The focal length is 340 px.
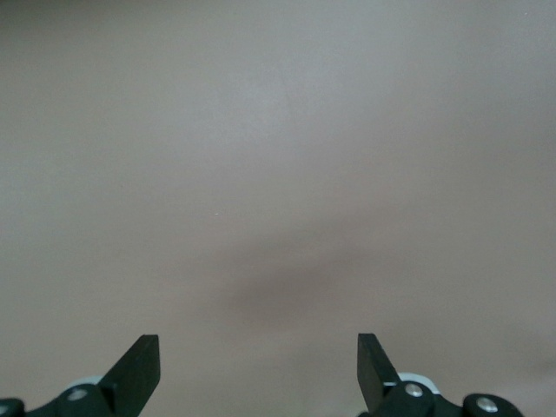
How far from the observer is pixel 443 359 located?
2.101ft

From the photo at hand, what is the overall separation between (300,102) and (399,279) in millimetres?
361

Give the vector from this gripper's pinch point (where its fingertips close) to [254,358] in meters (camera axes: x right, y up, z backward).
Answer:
(-0.040, -0.215, -0.472)

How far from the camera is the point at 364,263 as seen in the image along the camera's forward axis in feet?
1.99

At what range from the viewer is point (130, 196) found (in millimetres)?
585

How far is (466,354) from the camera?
0.64 m

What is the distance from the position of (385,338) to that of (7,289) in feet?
2.31

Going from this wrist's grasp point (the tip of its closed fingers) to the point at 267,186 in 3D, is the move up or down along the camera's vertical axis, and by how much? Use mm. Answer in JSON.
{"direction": "up", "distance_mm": 107}

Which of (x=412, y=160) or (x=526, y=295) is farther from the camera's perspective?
(x=526, y=295)

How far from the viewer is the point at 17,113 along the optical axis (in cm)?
55.9

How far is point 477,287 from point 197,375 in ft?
1.81

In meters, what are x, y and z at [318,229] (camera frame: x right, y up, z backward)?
(0.067, -0.031, -0.597)

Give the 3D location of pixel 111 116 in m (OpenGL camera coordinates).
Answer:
(-0.284, 0.160, -0.562)

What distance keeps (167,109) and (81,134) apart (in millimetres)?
154

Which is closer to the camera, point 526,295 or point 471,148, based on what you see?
point 471,148

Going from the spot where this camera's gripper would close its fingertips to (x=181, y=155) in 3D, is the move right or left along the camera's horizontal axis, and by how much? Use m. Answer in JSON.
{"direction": "left", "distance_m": 0.160}

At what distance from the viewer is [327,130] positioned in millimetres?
570

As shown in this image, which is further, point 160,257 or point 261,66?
point 160,257

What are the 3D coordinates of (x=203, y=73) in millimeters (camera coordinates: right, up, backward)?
(-127, 229, -552)

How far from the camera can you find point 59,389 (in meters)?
0.64

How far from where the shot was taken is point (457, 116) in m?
0.57

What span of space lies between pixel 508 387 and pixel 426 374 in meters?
0.16

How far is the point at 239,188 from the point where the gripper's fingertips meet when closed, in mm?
437

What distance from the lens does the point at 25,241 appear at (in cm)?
59.5

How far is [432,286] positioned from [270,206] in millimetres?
331
